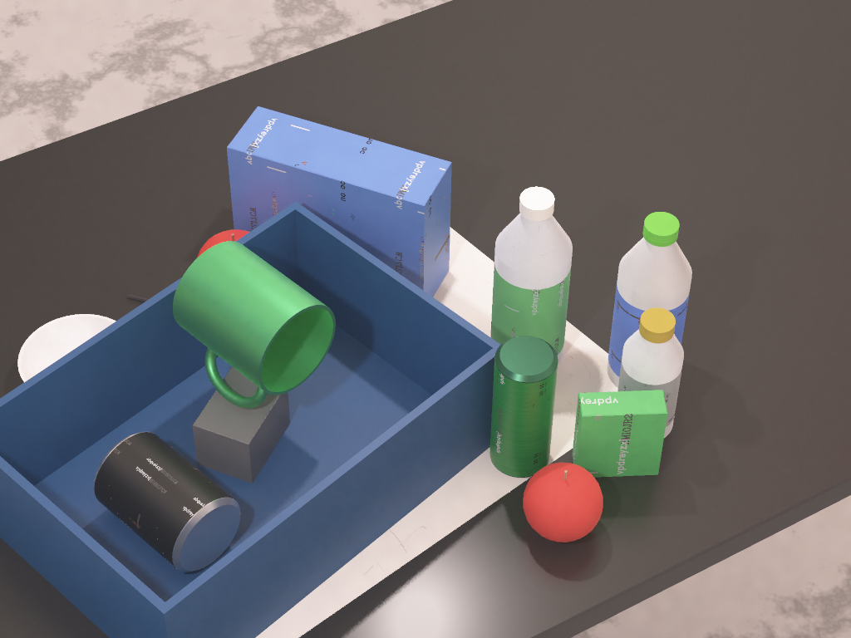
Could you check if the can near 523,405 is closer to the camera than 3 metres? Yes.
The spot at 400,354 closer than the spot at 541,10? Yes.
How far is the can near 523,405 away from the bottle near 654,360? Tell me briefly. 0.12 metres
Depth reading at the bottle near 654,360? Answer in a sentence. That's 1.62 metres.
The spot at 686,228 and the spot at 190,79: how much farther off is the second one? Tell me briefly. Around 1.46 metres deeper.
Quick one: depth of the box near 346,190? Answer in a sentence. It's 1.73 metres away.
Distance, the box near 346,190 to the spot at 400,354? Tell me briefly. About 0.16 metres apart.
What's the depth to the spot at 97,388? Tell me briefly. Somewhere near 1.64 metres.
